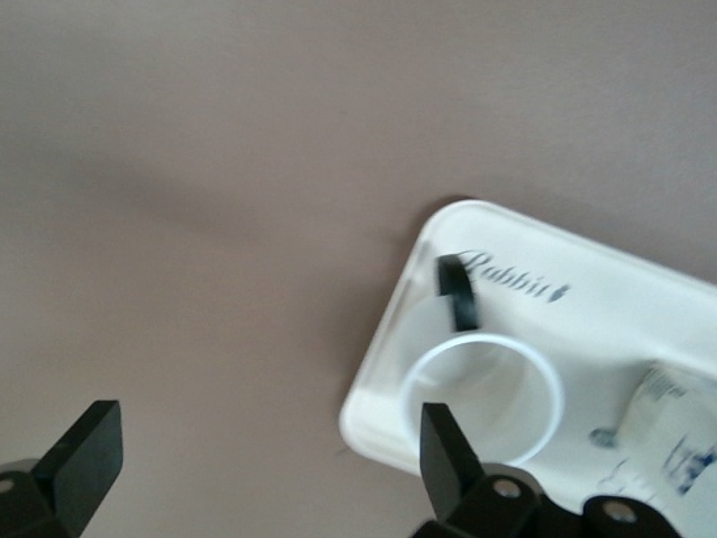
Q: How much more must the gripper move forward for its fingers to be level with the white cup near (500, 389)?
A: 19.8 centimeters
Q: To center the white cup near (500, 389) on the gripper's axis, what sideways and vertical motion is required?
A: 15.4 centimeters right; 6.5 centimeters down
